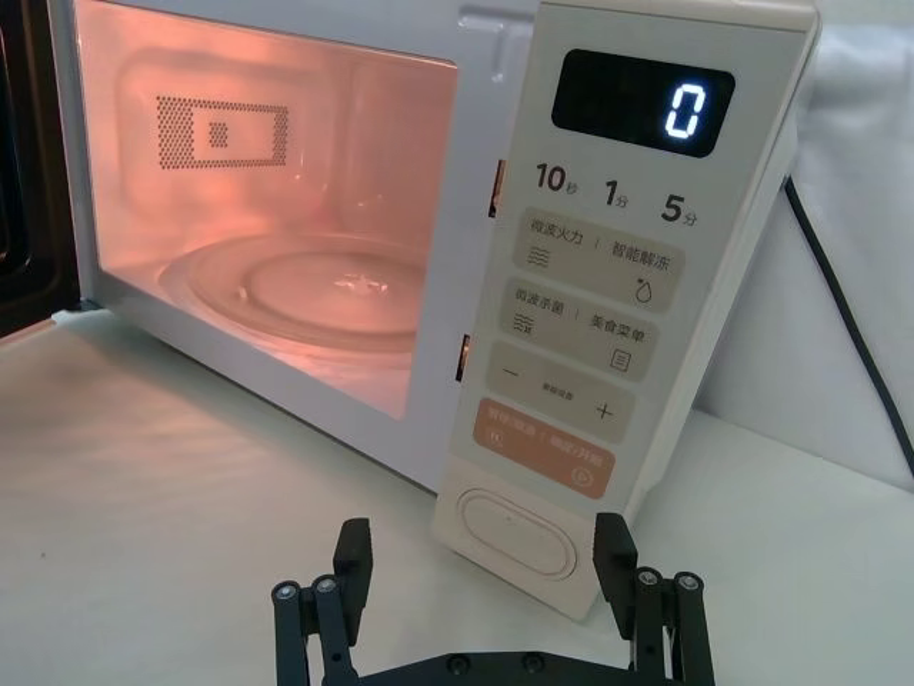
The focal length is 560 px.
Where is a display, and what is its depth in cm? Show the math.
Position in the image: (643, 105)
Edges: (558, 84), (725, 117)
Size in pixels = √((725 - 558)² + (117 - 84)²) = 170 px
Physical size ≈ 5.3 cm
Distance from the camera = focal length · physical size / size in pixels = 560 · 5.3 / 170 = 17.5 cm
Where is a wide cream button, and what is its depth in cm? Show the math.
Position in the image: (517, 533)
Edges: (457, 501), (575, 566)
Size in pixels = √((575 - 457)² + (566 - 501)²) = 135 px
Physical size ≈ 5.8 cm
Distance from the camera = focal length · physical size / size in pixels = 560 · 5.8 / 135 = 24.1 cm
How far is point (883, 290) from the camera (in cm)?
39.9
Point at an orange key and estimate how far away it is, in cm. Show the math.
Position in the image: (543, 442)
Edges: (475, 419), (608, 478)
Size in pixels = √((608 - 475)² + (478 - 419)²) = 145 px
Physical size ≈ 5.9 cm
Distance from the camera = focal length · physical size / size in pixels = 560 · 5.9 / 145 = 22.8 cm
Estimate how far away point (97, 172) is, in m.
0.386
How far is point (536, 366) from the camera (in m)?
0.217
